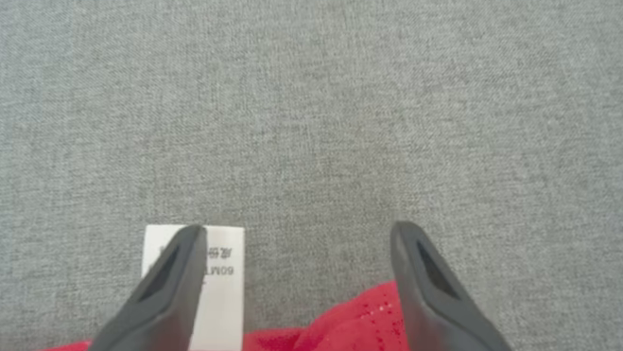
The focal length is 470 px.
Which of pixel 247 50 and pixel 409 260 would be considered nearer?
pixel 409 260

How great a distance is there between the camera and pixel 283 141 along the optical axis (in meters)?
0.149

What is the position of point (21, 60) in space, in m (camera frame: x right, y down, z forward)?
(-0.103, -0.041, 0.169)

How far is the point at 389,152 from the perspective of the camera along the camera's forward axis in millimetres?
145

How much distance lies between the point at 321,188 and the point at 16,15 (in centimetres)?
13.4

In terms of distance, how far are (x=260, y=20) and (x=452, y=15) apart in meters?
0.065

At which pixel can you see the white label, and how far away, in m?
(225, 305), 0.129 m

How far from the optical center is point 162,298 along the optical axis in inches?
3.44

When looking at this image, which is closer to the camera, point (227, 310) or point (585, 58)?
point (227, 310)

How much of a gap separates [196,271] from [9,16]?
0.461ft

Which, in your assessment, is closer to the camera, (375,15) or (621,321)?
(621,321)

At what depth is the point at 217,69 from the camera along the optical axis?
16.1 cm

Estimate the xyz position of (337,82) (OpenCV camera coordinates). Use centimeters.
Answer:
(0.8, -3.0, 15.6)

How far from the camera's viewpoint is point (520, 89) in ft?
0.496

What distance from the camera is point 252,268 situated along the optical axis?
0.439ft

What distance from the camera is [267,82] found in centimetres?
15.7

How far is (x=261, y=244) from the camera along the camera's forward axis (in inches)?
5.37

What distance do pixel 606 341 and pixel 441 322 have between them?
0.074 metres
